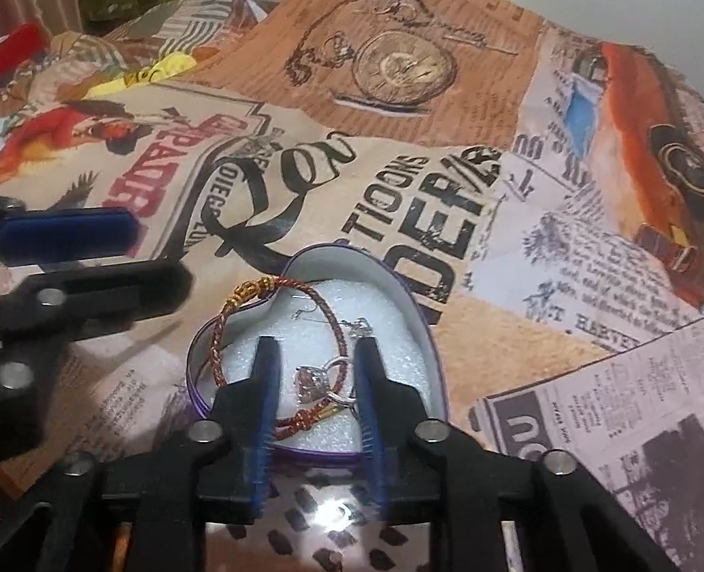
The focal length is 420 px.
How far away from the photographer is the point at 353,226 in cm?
23.8

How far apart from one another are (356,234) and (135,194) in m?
0.146

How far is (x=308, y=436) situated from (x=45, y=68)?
0.981m

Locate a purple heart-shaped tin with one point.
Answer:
[430, 341]

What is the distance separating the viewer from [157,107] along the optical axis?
0.371m

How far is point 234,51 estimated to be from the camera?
1.634 ft

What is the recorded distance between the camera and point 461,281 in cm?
22.5

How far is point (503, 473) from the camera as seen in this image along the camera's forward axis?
68mm

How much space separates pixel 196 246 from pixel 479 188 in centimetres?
19.9

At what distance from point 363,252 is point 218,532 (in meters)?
0.133

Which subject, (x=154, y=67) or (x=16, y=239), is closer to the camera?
(x=16, y=239)

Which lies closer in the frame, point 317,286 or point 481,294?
point 317,286

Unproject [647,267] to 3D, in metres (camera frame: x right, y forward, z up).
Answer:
(0.211, 0.246, 0.008)

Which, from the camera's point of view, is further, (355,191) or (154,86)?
(154,86)

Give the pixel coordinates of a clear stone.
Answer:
(309,384)

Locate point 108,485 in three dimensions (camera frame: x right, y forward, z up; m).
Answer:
(-0.043, 0.061, -0.038)

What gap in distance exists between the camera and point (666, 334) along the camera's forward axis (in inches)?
8.27

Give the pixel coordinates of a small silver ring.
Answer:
(342, 400)

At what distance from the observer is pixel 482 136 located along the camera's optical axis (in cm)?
39.9

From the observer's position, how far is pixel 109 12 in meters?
1.158
